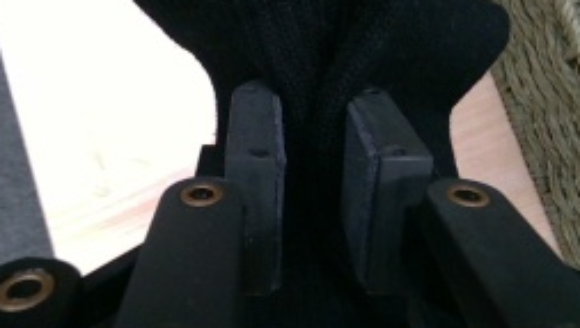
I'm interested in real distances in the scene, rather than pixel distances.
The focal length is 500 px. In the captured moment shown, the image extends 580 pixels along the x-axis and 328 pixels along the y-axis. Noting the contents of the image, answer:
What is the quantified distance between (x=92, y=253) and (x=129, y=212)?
0.091 ft

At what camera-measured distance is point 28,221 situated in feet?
2.98

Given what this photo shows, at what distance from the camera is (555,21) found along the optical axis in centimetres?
19.2

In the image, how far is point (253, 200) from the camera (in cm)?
8.5

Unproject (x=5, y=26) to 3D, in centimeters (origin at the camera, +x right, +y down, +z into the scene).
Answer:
(-15.6, -7.5, 26.1)

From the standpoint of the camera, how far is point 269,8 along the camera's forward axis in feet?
0.34

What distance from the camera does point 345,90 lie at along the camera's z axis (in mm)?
102

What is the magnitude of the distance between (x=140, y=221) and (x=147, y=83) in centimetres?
7.1

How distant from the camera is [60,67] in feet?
0.85

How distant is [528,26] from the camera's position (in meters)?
0.21

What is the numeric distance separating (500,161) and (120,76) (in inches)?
7.88

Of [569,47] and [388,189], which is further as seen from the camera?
[569,47]

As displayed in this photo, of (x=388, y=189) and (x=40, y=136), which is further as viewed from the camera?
(x=40, y=136)

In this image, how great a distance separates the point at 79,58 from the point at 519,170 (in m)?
0.23

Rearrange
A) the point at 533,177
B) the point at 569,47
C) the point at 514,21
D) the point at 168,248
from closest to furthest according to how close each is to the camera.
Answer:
1. the point at 168,248
2. the point at 569,47
3. the point at 514,21
4. the point at 533,177

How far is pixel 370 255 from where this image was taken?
3.55 inches

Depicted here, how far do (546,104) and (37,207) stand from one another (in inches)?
35.75

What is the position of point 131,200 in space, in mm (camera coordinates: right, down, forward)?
(-81, 19, 255)

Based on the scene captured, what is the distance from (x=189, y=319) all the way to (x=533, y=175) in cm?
23.5

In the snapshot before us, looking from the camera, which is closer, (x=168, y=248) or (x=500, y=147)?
(x=168, y=248)

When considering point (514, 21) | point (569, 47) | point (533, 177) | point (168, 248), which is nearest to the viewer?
point (168, 248)

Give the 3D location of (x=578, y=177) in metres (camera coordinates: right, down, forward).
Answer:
(0.122, 0.005, 0.214)

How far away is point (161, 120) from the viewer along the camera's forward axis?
256 millimetres
